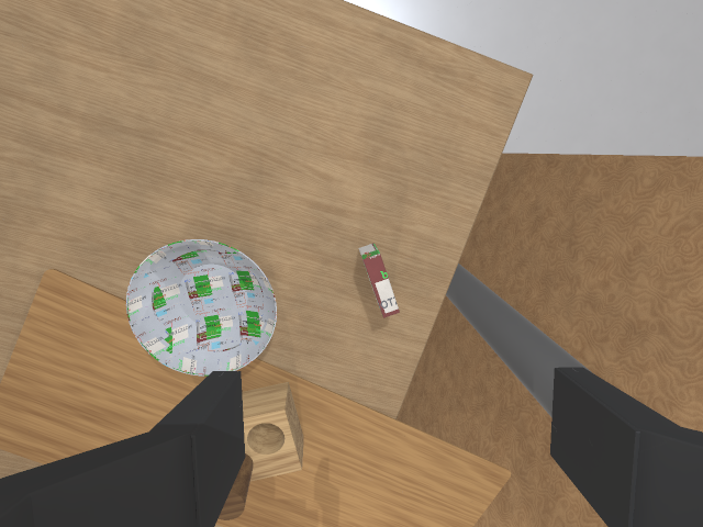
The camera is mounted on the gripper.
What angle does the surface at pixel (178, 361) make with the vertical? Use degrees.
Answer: About 29°.
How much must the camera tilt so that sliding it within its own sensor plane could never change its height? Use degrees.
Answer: About 16°.
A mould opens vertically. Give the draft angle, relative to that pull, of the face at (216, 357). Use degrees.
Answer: About 40°.
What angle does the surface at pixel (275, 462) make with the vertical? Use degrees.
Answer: About 90°.
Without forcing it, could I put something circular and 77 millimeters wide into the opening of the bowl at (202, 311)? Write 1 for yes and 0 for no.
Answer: 1
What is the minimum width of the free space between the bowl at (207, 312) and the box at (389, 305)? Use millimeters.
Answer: About 103 millimeters.
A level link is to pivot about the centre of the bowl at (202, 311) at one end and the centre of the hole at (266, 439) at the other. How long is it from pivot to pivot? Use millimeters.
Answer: About 172 millimeters.
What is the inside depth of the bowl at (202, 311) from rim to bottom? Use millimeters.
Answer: About 45 millimeters.
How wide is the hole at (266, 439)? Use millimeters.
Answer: About 44 millimeters.
